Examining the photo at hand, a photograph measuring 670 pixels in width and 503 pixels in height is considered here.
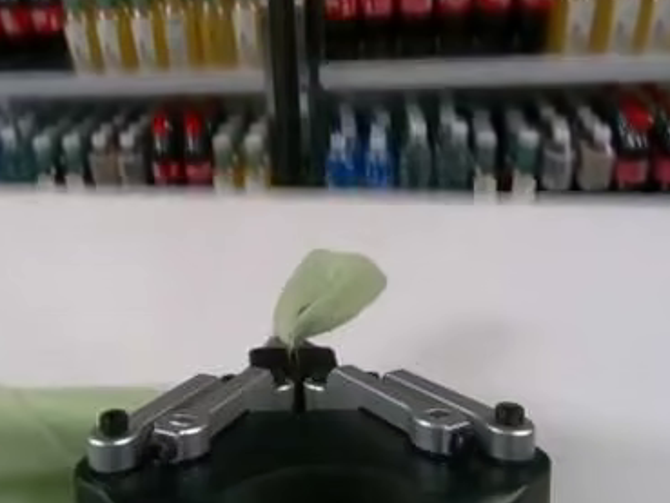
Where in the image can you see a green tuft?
[325,289]

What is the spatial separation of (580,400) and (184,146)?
3.746 ft

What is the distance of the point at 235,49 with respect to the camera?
47.94 inches

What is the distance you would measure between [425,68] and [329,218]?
0.745m

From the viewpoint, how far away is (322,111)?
122.0 cm

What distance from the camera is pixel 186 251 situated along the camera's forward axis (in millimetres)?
475

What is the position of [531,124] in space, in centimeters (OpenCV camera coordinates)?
(41.8, -27.4, 132.8)

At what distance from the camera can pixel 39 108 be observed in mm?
1503

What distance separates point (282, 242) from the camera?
0.482m

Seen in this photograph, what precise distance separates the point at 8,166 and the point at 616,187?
136.3cm

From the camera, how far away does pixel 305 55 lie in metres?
1.119

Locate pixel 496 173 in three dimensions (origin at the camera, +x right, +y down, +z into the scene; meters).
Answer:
(0.337, -0.166, 1.300)

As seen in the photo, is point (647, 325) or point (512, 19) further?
point (512, 19)

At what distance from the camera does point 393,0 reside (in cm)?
115.6

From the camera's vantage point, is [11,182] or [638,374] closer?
[638,374]

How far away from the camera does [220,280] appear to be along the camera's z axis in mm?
439

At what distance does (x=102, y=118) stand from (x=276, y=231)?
3.804ft

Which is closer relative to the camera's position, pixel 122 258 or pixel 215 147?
pixel 122 258
